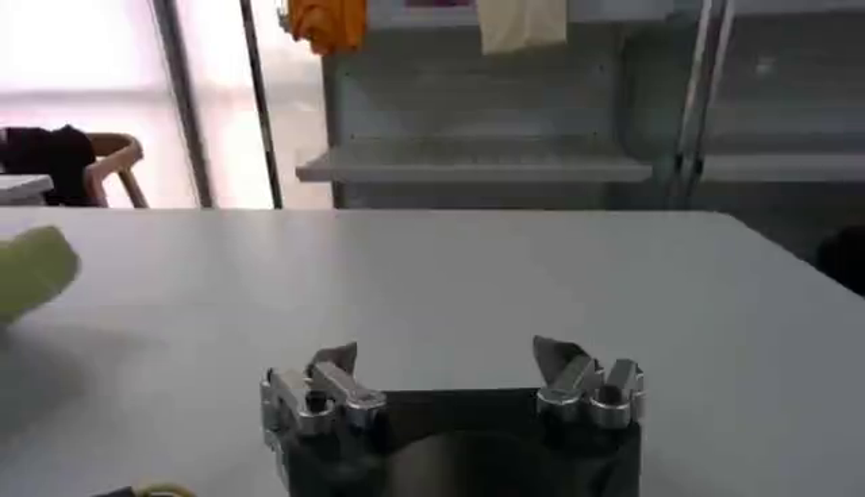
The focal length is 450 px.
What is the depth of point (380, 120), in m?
1.475
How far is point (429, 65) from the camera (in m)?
1.389
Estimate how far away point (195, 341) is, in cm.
34.3
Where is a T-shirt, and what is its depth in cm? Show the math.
Location: (30, 269)
Endpoints: (39, 227), (39, 305)
Apparent size = 305 - 227 = 78 px
Actual size ≈ 5.7 cm
Distance = focal length * actual size / apparent size = 450 * 5.7 / 78 = 32.9 cm
